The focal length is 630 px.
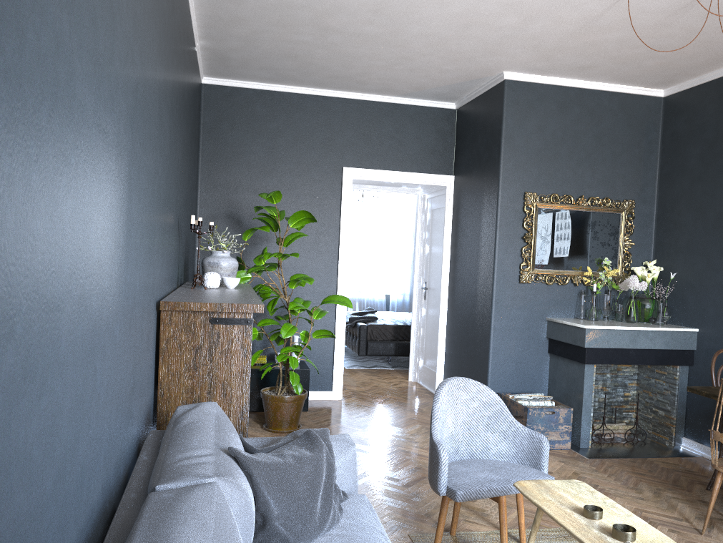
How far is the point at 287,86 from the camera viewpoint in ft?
19.8

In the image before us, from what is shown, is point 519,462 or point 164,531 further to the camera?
point 519,462

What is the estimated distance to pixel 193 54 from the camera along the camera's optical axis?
4.63 meters

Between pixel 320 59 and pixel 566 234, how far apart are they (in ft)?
8.32

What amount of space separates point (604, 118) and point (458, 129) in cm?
142

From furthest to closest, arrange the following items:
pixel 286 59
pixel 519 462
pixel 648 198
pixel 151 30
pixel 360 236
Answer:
pixel 360 236 → pixel 648 198 → pixel 286 59 → pixel 519 462 → pixel 151 30

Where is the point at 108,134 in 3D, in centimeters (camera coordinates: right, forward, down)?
(-62, 157, -34)

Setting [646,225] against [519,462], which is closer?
[519,462]

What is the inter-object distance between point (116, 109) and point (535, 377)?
14.9 ft

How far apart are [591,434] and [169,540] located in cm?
448

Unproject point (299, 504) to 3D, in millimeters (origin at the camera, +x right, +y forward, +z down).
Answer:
(-205, 2074, 768)

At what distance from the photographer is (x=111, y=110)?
5.22ft

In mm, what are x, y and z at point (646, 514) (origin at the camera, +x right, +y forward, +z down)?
(1647, 3647, 1407)

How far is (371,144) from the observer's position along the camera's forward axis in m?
6.25

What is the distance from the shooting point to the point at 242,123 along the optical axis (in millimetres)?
5989

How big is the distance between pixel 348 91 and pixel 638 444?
13.3ft

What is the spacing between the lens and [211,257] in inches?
165

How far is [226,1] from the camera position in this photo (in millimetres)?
4094

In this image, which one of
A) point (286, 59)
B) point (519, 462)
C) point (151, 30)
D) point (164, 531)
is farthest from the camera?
point (286, 59)

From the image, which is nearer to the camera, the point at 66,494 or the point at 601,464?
the point at 66,494

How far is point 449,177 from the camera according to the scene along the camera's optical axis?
6386 mm

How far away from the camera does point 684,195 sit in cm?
530

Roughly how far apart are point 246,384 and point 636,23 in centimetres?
336
